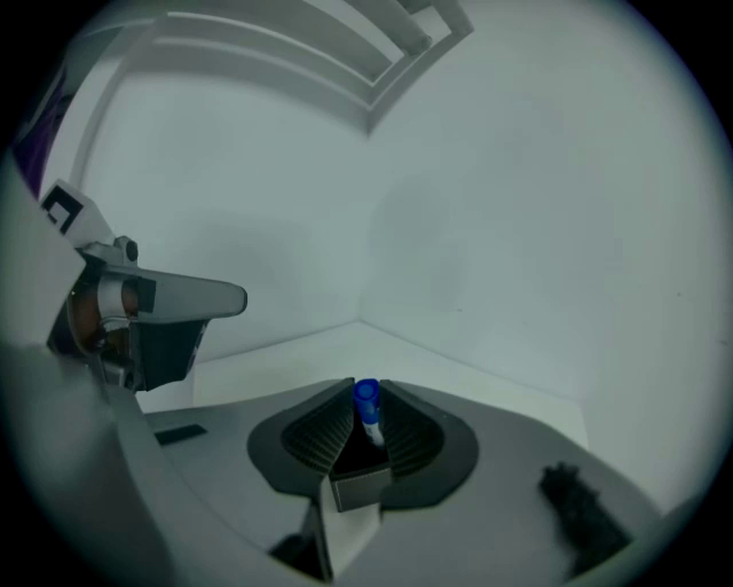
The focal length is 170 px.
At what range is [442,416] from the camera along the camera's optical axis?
0.202 ft

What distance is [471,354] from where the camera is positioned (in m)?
0.43

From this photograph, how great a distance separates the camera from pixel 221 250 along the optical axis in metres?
0.38

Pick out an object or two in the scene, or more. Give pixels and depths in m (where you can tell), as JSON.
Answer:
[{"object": "pen holder", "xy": [353, 482]}, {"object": "blue-capped pen", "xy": [367, 404], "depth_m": 0.099}]

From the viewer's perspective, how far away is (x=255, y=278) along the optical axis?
45.7 cm

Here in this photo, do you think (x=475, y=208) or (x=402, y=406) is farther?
(x=475, y=208)

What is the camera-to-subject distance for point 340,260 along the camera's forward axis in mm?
654

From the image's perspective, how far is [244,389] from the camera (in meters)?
0.31

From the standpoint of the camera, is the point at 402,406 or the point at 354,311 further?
the point at 354,311

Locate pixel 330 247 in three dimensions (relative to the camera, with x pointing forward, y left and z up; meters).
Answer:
(0.611, 0.136, 0.163)

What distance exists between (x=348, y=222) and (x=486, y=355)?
0.64m

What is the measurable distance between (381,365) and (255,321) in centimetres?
40.0

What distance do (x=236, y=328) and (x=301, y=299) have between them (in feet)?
0.75

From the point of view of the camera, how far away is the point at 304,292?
57.6cm

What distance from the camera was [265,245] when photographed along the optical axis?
1.500 ft

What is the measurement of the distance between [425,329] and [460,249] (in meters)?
0.27

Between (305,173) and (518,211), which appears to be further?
(305,173)

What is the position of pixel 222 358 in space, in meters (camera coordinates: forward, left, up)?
(0.393, 0.417, -0.191)
